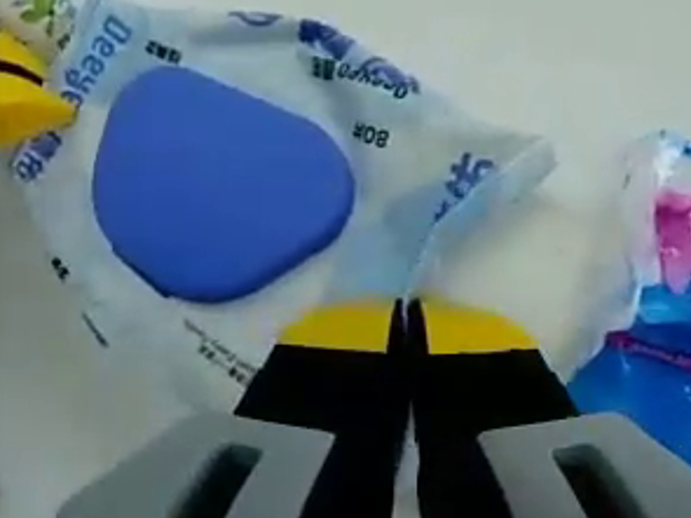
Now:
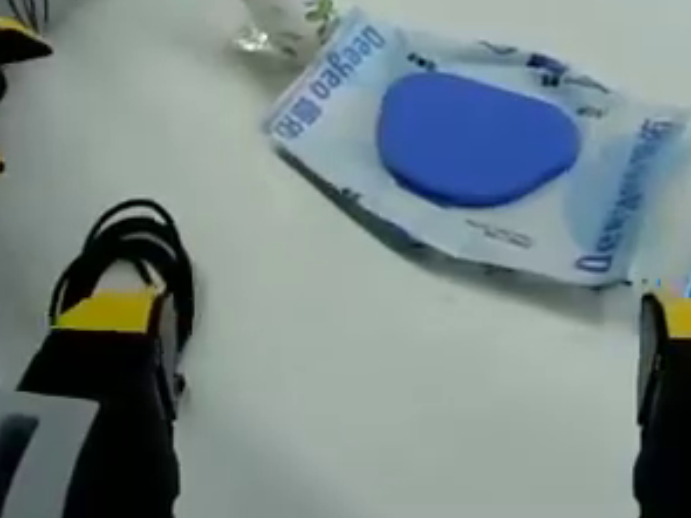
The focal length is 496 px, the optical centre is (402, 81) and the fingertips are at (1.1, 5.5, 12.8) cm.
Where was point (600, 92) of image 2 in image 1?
[391, 94]
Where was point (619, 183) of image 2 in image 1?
[407, 271]
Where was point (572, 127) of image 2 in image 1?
[342, 165]
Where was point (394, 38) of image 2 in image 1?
[138, 25]
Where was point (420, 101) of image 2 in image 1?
[148, 121]
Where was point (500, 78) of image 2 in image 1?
[254, 71]
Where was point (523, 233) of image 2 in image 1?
[246, 358]
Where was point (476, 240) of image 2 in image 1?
[188, 362]
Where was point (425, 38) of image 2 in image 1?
[172, 17]
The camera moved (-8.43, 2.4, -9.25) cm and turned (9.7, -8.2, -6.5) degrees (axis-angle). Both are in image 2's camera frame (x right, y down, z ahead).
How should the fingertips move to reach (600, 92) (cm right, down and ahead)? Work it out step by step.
Match in image 1: (391, 94)
Lens distortion: too large to triangulate
Depth ≈ 24.6 cm
Right of the camera ≈ 10.4 cm
Down from the camera ≈ 0.6 cm
From the fingertips = (right, down, depth) − fingertips = (10.4, 0.6, 24.6) − (1.1, 5.5, 12.8) = (9.3, -4.9, 11.8) cm
Between the fingers? no
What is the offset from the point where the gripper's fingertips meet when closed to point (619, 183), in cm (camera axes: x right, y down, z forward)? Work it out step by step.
Match in image 1: (407, 271)
Lens distortion: large, but it mostly cancels out here
Without the rotation = (407, 271) rotated by (-9.7, 8.2, 6.5) degrees = (453, 381)
Parallax in y = 381 − 183 = 198 px
Pixels from centre = 381 − 81 = 300 px
Depth = (focal length × move down − pixels from centre × move ahead) ÷ parallax = (496 × 2.4 − 300 × (-9.25)) ÷ 198 = (1190.4 − (-2775)) ÷ 198 = 3965.4 ÷ 198 = 20.0 cm
Right of the camera ≈ 9.6 cm
Down from the camera ≈ 4.5 cm
From the fingertips = (right, down, depth) − fingertips = (9.6, 4.5, 20.0) − (1.1, 5.5, 12.8) = (8.5, -1.0, 7.2) cm
Between the fingers? no
